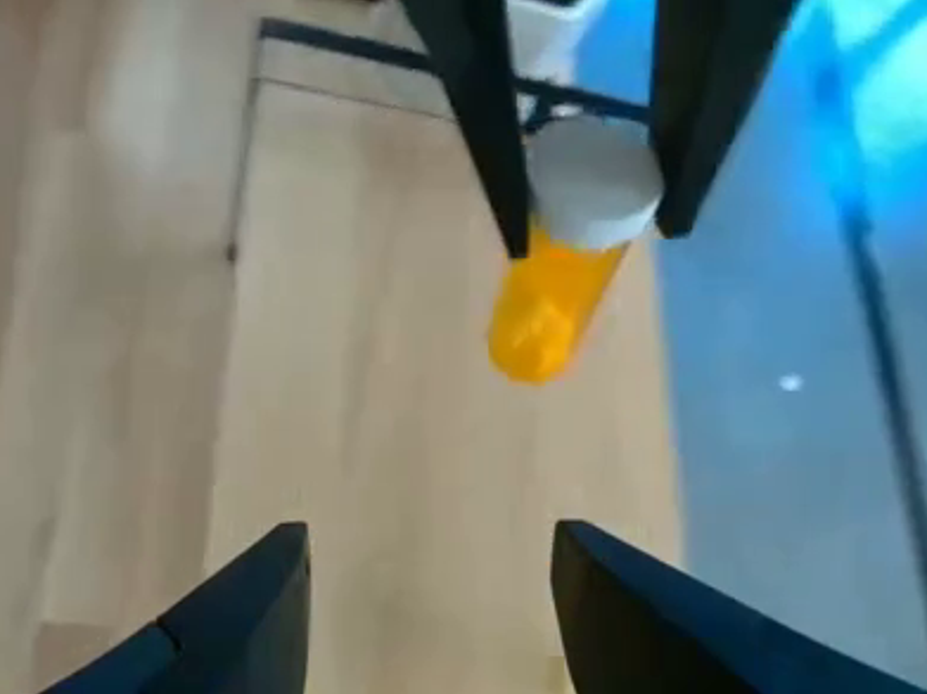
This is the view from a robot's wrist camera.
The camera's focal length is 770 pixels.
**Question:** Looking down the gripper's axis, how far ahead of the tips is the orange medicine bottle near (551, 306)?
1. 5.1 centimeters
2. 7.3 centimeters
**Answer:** 2

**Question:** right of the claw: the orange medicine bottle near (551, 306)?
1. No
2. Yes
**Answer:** 2

